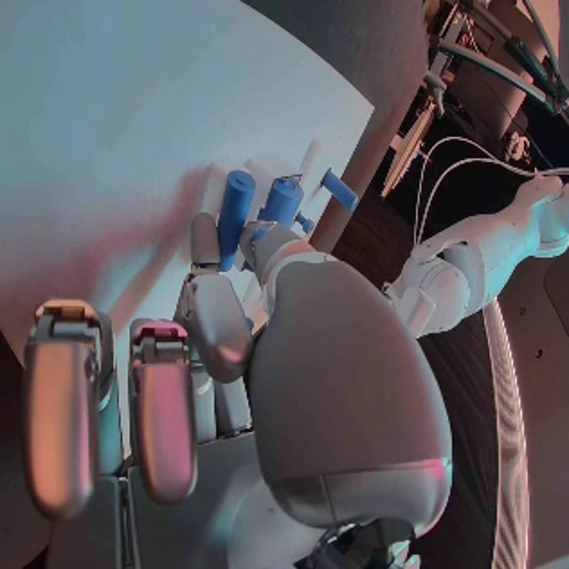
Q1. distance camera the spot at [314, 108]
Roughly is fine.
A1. 167 mm.

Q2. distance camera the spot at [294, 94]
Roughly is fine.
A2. 139 mm.

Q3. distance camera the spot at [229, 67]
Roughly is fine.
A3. 90 mm.

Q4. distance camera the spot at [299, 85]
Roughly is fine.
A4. 138 mm.

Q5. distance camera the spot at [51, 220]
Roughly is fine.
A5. 59 mm.

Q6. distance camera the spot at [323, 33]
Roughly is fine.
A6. 127 mm.

